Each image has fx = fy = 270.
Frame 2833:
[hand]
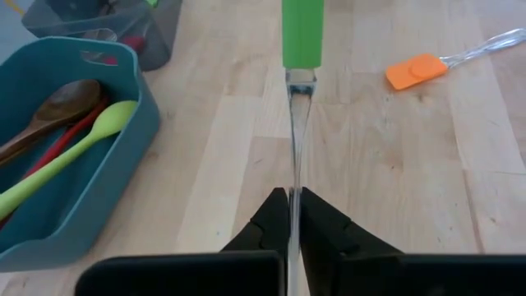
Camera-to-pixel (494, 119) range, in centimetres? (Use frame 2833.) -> 24.2
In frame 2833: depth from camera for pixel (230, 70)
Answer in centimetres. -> 32.1
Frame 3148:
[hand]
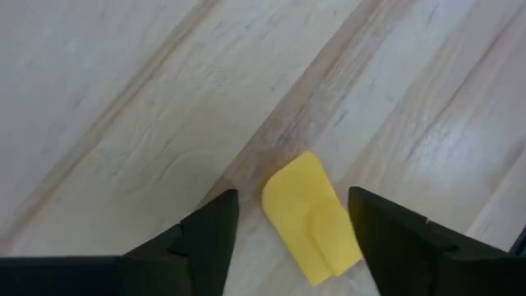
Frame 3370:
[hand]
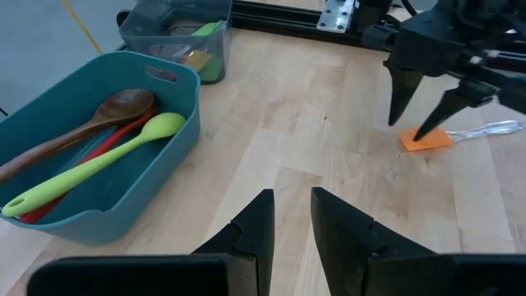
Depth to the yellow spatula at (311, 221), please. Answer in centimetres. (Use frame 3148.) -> 10.6
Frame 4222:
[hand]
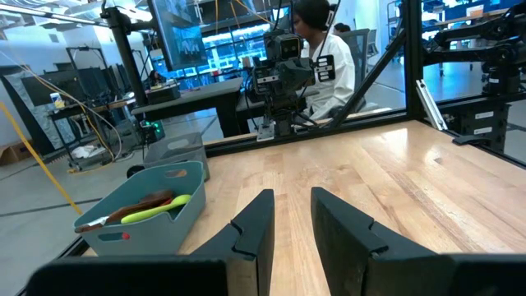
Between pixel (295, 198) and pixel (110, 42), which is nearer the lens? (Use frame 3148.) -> pixel (110, 42)
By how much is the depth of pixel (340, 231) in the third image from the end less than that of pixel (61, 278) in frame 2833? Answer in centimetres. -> 11.5
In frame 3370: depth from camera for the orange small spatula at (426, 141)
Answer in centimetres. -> 32.4
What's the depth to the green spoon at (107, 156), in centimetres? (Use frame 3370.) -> 25.2
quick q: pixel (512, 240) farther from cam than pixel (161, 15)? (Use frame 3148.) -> yes
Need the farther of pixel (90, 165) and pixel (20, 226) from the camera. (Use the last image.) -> pixel (90, 165)
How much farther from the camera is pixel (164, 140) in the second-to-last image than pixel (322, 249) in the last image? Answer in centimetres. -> 23.4
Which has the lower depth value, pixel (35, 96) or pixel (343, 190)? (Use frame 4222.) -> pixel (343, 190)
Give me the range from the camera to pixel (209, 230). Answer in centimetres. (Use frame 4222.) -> 43.4
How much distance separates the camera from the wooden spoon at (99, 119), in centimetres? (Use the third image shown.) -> 28.9
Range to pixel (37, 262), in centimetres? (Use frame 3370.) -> 24.4
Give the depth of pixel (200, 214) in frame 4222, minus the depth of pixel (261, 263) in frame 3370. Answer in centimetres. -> 41.6
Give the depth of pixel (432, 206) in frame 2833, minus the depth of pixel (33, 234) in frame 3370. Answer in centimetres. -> -4.8
